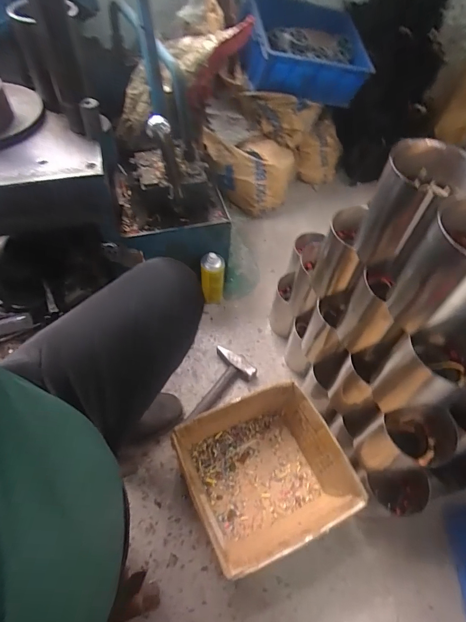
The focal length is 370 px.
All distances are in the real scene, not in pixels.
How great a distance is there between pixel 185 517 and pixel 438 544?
53.4cm

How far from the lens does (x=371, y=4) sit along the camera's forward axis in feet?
3.891

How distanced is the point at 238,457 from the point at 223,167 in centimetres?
90.9

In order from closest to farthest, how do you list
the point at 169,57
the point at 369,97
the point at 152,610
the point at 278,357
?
the point at 152,610 → the point at 169,57 → the point at 278,357 → the point at 369,97

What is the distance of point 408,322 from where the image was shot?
0.567m

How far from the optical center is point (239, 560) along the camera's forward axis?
661 mm

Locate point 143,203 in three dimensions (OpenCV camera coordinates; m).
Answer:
(-0.224, -0.270, 0.932)

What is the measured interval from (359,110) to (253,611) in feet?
5.041

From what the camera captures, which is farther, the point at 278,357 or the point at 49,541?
the point at 278,357

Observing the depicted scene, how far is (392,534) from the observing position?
0.822 meters

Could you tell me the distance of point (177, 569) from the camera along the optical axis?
2.450 ft

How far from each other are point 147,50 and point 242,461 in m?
0.911

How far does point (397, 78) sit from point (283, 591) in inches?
59.55

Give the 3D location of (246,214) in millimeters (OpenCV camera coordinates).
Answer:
(48, -339, 1312)

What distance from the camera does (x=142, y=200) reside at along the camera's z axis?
3.056 feet

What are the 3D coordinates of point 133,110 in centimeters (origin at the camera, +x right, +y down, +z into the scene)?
(-25.5, -51.2, 94.8)

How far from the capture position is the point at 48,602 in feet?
1.045

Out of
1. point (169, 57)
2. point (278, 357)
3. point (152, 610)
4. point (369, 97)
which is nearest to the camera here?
point (152, 610)

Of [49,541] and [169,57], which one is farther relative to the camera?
[169,57]

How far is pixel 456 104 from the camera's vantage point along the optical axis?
1.433 meters

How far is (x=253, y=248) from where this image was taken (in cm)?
123.6

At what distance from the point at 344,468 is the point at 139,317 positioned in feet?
1.679

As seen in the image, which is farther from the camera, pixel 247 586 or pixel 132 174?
pixel 132 174
